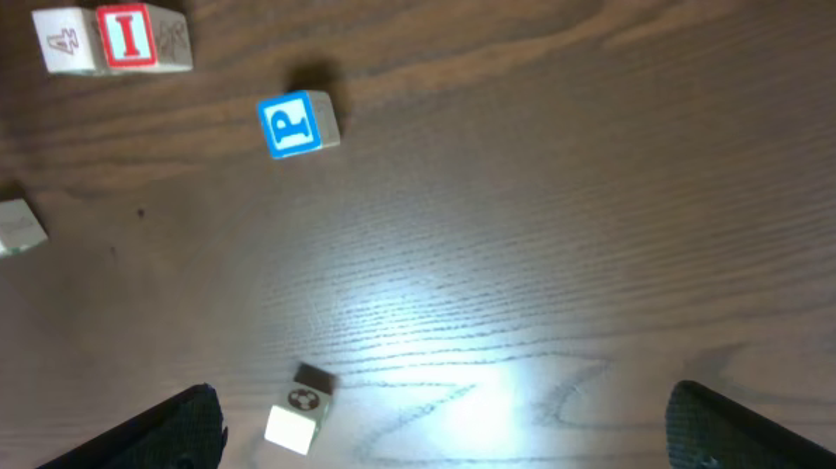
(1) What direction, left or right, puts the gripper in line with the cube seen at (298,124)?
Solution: Left.
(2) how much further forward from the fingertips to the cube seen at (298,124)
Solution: 169 mm.
